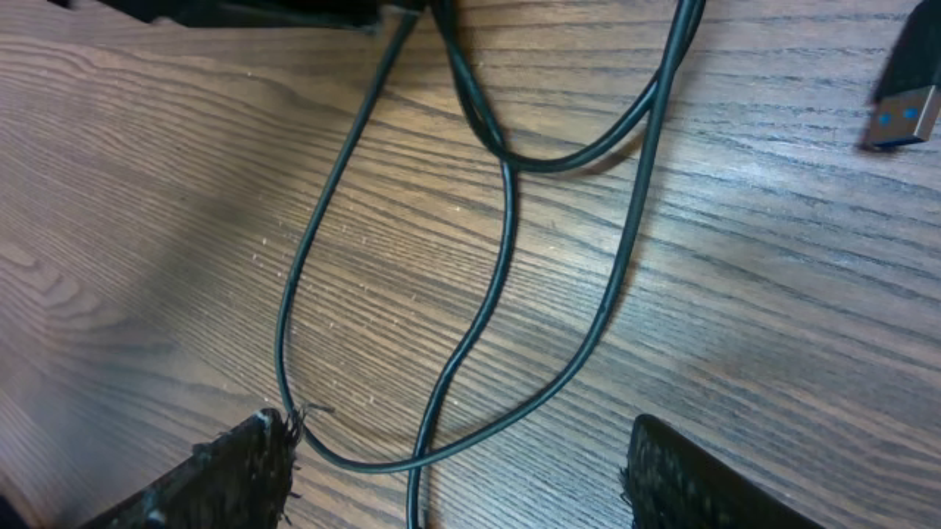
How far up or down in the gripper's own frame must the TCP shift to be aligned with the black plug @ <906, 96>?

up 6.0cm

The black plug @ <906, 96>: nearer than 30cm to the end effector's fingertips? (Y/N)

Y

